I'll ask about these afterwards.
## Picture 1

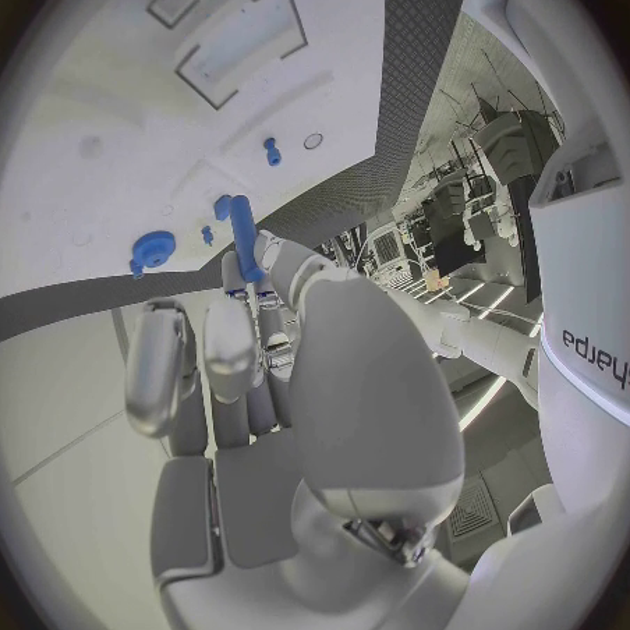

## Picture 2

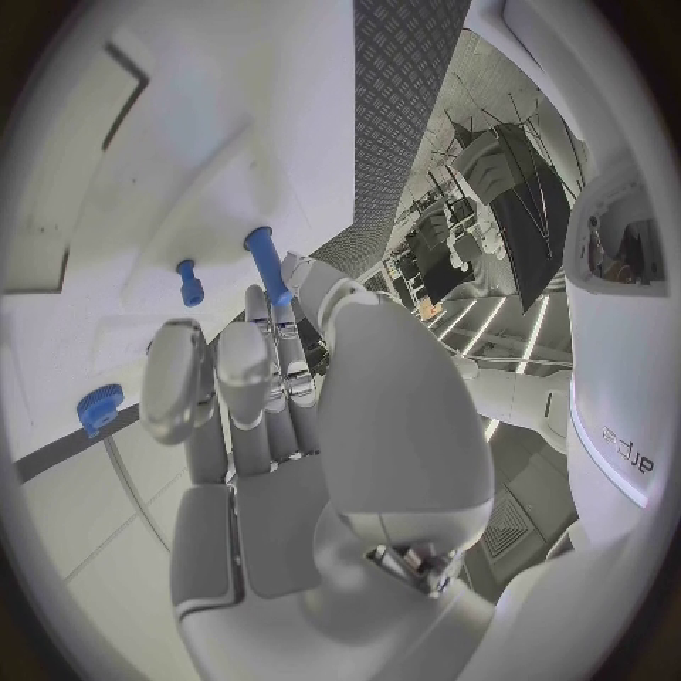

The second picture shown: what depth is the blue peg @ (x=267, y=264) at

about 11.2 cm

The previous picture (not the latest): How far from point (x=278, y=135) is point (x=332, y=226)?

about 39.1 cm

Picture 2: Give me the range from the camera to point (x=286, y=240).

about 15.3 cm

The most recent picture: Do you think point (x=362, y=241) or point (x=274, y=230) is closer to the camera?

point (x=274, y=230)

